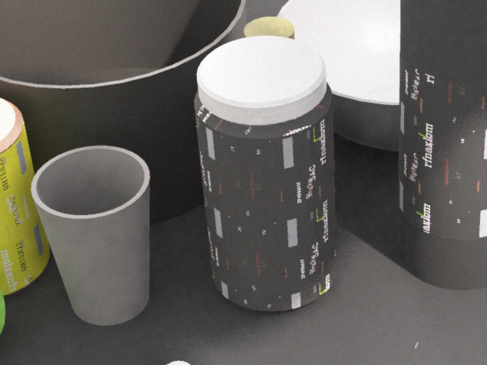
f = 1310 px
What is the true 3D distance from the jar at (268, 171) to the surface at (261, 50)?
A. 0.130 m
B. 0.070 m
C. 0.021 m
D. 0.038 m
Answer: B
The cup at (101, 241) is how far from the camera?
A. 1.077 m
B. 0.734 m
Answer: B
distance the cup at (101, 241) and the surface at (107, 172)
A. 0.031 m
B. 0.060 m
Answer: B
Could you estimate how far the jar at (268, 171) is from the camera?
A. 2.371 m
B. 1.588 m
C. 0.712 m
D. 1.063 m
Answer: C
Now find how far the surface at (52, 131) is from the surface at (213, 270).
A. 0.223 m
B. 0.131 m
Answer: B
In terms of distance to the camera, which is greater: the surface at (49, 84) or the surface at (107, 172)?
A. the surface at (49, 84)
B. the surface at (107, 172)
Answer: A
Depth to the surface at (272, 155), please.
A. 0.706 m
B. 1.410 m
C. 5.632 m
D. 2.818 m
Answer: A
